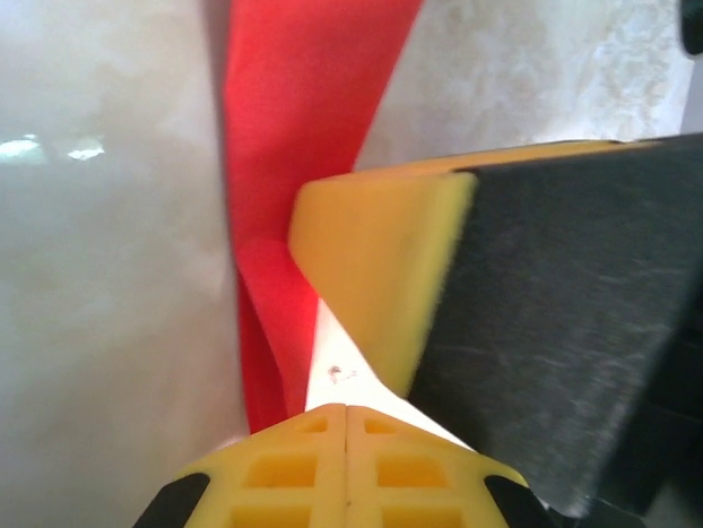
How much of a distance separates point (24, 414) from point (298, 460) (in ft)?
0.14

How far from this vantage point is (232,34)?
7.5cm

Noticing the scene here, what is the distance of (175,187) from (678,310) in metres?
0.07

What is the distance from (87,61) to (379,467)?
73 mm

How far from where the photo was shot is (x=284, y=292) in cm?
9.4

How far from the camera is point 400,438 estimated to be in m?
0.07

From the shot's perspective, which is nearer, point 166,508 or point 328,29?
point 166,508

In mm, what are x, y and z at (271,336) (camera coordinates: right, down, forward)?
(-17, 15, 95)

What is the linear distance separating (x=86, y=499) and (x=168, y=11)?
3.19 inches

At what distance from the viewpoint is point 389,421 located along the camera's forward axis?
0.08 meters

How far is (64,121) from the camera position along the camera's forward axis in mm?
60

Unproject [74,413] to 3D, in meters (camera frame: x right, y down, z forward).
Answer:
(-0.044, 0.024, 0.070)

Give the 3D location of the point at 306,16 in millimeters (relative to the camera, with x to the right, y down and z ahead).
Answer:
(-8, -47, 83)

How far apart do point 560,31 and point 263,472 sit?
19.1 cm

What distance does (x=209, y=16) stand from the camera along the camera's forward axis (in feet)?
0.24

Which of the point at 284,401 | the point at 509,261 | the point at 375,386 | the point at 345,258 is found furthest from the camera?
the point at 375,386

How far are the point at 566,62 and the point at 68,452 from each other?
8.47 inches

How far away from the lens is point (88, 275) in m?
0.07

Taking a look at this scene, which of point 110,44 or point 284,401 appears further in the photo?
point 284,401

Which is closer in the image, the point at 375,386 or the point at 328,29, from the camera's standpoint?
the point at 328,29

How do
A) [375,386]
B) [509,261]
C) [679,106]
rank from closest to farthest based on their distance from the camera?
[509,261] → [375,386] → [679,106]

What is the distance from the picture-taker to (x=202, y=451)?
0.09 m

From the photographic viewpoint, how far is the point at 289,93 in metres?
0.09
